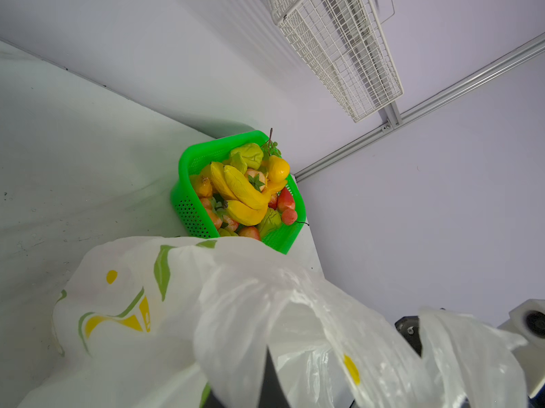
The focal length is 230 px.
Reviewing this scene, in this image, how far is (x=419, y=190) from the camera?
0.782 m

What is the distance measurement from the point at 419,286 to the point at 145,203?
796 millimetres

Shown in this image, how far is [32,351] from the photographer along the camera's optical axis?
21.5 cm

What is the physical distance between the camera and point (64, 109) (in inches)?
12.63

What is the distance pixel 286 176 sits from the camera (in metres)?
0.600

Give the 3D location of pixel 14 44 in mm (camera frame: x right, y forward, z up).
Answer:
(-392, 305, 227)

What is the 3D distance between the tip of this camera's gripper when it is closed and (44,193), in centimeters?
33.8

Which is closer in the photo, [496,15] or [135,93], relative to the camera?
[135,93]

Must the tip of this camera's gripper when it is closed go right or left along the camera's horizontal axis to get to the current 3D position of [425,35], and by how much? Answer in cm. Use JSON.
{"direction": "right", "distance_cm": 34.0}

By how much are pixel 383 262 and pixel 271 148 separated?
0.528 meters

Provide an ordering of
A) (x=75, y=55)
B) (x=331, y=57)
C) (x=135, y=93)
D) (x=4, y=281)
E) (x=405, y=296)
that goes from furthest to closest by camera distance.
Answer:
(x=405, y=296)
(x=331, y=57)
(x=135, y=93)
(x=75, y=55)
(x=4, y=281)

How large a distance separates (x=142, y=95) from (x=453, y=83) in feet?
2.798

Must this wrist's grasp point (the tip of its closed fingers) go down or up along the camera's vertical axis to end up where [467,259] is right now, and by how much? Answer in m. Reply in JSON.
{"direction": "down", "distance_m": 0.094}

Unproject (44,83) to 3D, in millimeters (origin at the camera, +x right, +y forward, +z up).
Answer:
(-345, 310, 171)

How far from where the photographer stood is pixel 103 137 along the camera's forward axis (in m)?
0.356

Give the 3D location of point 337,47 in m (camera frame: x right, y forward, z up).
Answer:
(0.128, 0.476, 0.295)

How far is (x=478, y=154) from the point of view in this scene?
715mm

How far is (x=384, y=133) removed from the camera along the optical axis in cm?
83.6

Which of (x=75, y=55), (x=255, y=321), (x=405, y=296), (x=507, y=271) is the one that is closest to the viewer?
(x=255, y=321)

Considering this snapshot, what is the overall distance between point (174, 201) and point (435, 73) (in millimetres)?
745

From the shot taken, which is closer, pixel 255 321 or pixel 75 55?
pixel 255 321

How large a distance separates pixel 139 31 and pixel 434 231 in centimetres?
87.3

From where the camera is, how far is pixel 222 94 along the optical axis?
1.685 ft

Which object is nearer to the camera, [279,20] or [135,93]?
[279,20]

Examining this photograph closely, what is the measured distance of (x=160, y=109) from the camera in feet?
1.624

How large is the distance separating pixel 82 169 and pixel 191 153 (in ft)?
0.529

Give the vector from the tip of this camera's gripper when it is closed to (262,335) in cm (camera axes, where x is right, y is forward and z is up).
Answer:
(0.7, -1.2, 0.6)
